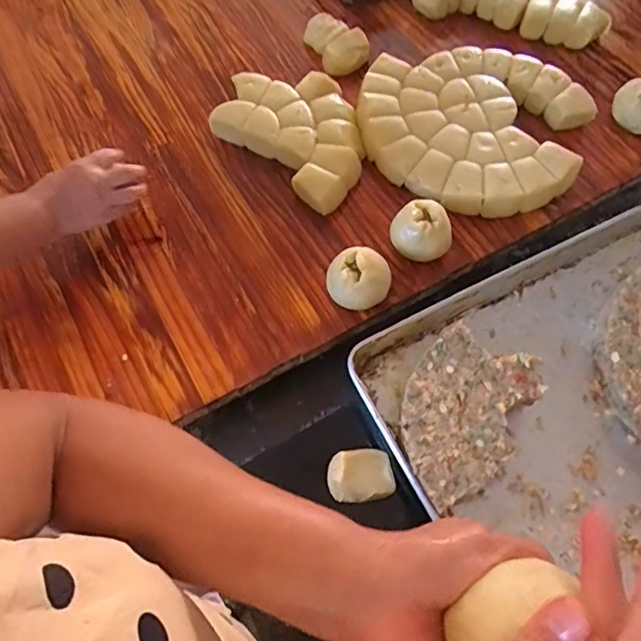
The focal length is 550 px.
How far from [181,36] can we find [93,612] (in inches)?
36.32

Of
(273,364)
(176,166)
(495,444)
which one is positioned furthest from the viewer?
(176,166)

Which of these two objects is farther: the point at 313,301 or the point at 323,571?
the point at 313,301

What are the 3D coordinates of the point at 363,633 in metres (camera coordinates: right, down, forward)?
(0.021, 0.158, 0.276)

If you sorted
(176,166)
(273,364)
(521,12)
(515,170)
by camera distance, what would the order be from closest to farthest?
(273,364) < (515,170) < (176,166) < (521,12)

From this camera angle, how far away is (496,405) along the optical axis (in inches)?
23.58

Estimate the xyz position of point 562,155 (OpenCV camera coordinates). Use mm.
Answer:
(319, -218, 726)

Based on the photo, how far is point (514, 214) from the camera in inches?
28.82

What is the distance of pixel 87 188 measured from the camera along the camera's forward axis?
2.134 ft

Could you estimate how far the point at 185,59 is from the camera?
0.91m

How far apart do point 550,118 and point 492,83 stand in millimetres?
98

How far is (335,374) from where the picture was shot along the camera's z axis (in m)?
0.69

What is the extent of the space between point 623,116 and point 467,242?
318 mm

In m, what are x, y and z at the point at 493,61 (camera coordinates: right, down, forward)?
(0.259, -0.388, 0.823)

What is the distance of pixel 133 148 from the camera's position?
0.78 m

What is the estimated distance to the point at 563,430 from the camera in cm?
64.6

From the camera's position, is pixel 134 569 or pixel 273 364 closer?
pixel 134 569

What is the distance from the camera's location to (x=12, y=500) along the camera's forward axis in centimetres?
25.7

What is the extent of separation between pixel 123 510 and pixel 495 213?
0.60 m

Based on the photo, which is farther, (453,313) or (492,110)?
(492,110)

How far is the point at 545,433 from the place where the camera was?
0.64m

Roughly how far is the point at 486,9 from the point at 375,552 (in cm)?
93.3

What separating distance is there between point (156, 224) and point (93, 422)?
0.48 meters
